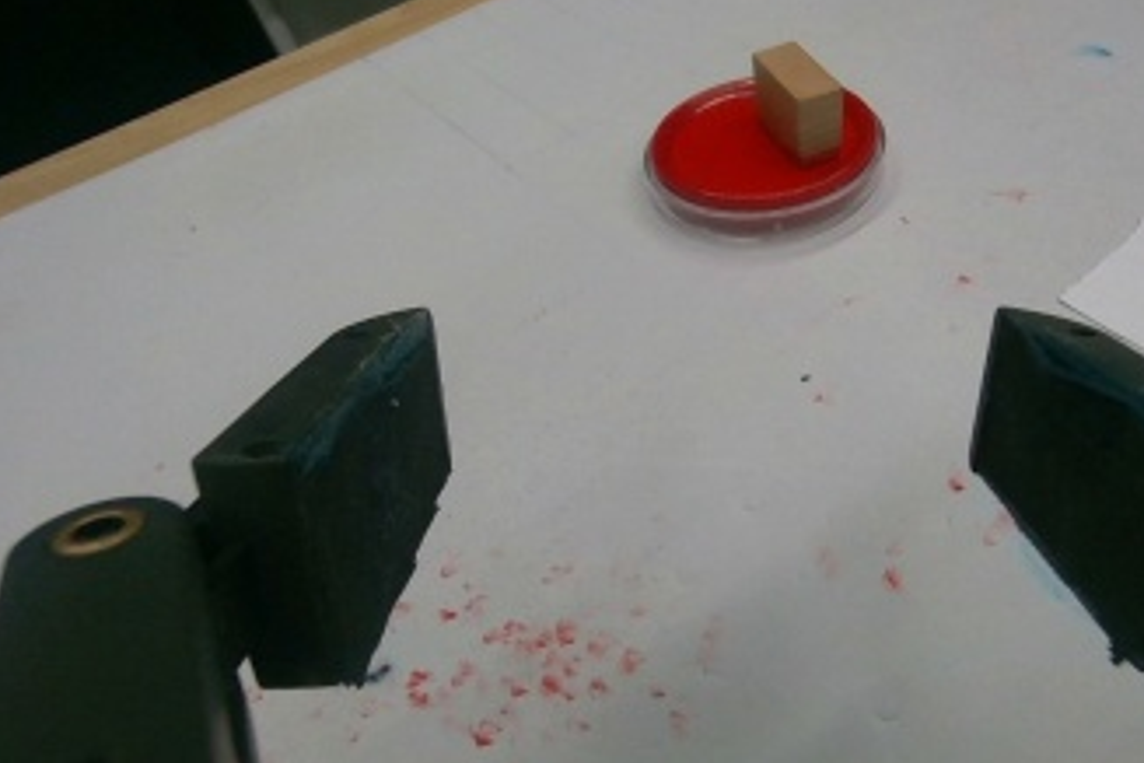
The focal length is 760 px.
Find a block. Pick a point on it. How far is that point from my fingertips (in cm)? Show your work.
Where the fingertips would meet: at (705, 373), depth ≈ 10.8 cm
Block: at (802, 103), depth ≈ 22.5 cm
Ahead = object depth - fingertip depth = 22.5 - 10.8 = 11.7 cm
Right of the fingertips ≈ 3.4 cm
Down from the fingertips ≈ -8.6 cm
Straight-line distance = √(ahead² + right² + down²) = √(11.7² + 3.4² + (-8.6)²) = 14.9 cm
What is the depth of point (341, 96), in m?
0.356
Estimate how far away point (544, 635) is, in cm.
17.0
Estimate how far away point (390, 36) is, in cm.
43.4
